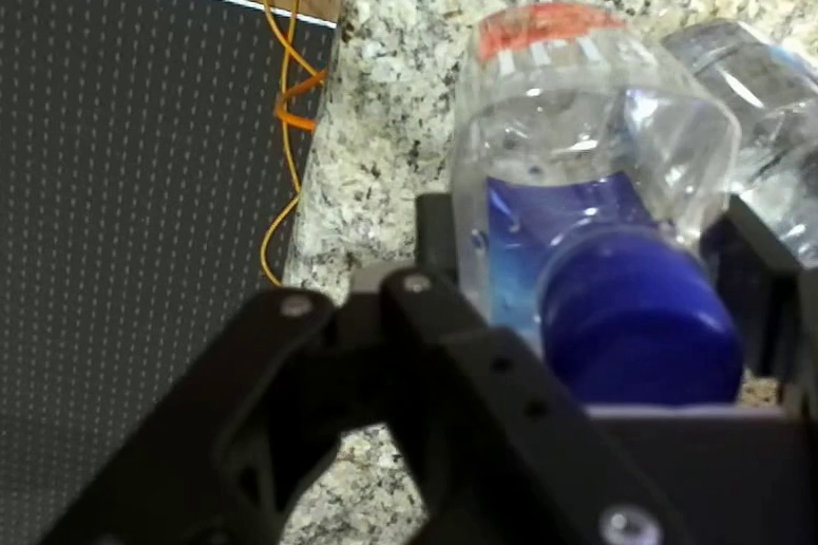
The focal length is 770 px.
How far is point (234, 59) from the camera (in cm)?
120.7
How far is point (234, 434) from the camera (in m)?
0.090
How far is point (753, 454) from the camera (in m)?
0.091
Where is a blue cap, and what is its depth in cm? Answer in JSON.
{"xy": [642, 345], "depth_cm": 12.1}
